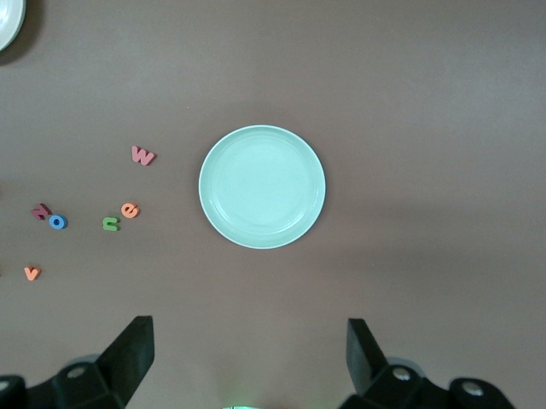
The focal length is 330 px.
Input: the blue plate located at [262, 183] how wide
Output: 0.198 m
